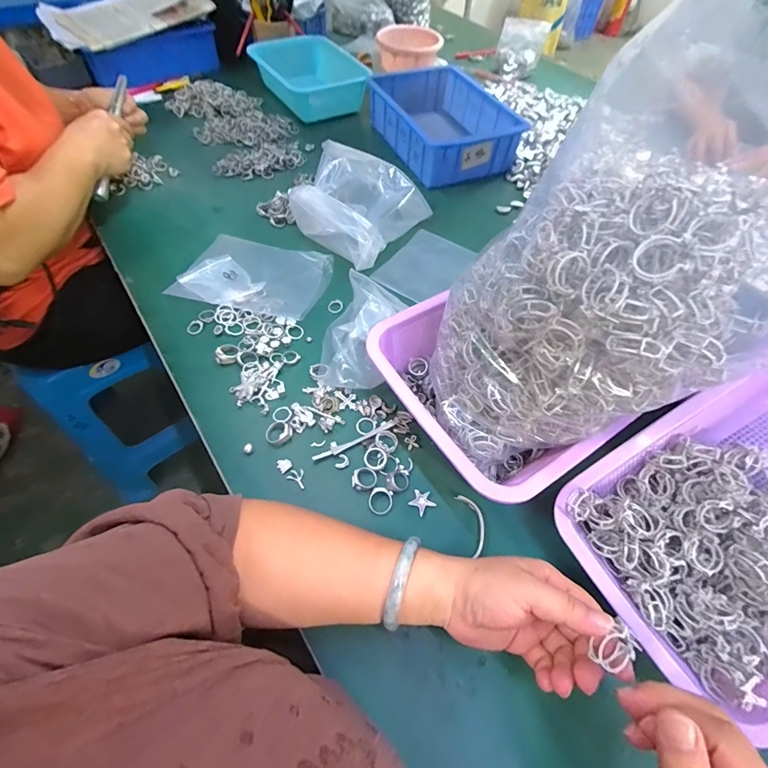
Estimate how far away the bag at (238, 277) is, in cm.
54.7
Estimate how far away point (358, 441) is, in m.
0.414
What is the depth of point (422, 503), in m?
0.382
